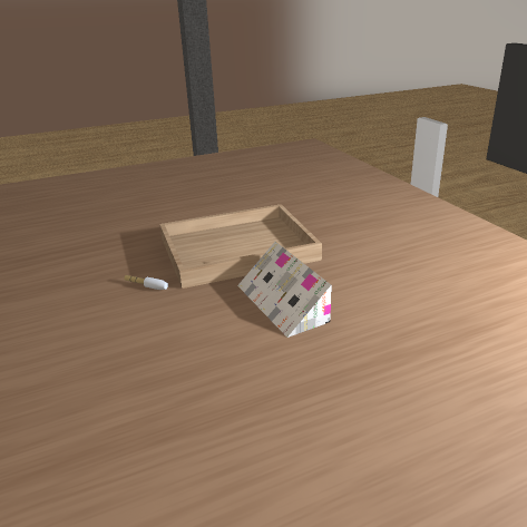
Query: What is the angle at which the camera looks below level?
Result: 28 degrees
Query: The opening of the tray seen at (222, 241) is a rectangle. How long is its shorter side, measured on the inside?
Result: 13.0 cm
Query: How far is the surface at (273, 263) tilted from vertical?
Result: 49 degrees
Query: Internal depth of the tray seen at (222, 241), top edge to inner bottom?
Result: 1.8 cm
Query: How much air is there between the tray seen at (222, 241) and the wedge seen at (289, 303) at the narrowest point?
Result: 1.1 cm
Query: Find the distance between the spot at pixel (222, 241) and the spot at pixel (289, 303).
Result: 19.3 cm
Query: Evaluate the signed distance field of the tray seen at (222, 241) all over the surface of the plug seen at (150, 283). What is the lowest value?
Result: 1.4 cm
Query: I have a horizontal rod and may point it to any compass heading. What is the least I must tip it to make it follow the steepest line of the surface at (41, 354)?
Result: 0 degrees
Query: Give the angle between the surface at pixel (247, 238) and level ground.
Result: 0 degrees
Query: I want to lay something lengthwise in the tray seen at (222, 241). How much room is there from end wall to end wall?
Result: 16.5 cm
